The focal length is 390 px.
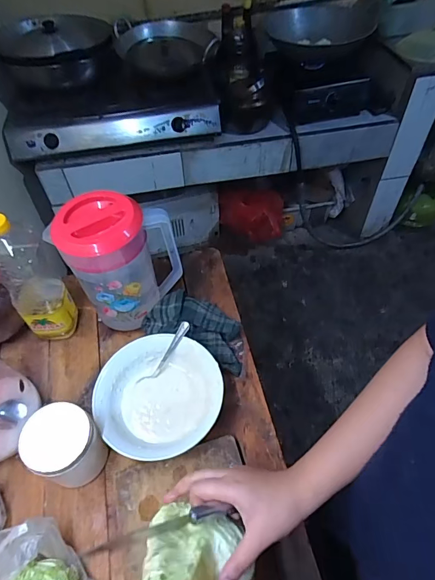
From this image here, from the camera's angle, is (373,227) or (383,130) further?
(373,227)

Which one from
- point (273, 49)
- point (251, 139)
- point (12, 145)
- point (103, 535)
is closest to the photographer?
point (103, 535)

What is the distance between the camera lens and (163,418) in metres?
0.585

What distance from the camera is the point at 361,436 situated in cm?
40.1

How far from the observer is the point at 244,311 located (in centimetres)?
165.7

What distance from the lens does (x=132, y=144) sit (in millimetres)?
1278

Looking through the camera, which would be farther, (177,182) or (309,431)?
(177,182)

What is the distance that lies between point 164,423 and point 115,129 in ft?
3.318

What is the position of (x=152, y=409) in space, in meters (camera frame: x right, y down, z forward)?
(-0.100, 0.183, 0.593)

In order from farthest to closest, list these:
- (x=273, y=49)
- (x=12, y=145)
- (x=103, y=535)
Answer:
(x=273, y=49), (x=12, y=145), (x=103, y=535)

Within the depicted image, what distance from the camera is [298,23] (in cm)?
164.3

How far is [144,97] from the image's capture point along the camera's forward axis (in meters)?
1.346

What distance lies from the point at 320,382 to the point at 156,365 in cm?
92.3

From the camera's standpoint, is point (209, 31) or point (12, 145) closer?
point (12, 145)

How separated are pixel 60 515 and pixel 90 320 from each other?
310 millimetres

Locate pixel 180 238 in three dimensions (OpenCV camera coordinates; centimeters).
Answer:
(-17.2, -24.0, 180.0)

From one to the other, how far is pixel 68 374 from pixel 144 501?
0.246 metres

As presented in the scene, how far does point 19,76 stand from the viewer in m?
1.156

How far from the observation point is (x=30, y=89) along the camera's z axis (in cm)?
120.0

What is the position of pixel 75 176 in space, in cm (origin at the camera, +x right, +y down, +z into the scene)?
(-47.8, -38.4, 130.6)

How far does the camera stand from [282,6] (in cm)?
154.3

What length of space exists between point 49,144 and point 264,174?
74.9cm

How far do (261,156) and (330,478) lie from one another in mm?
1220
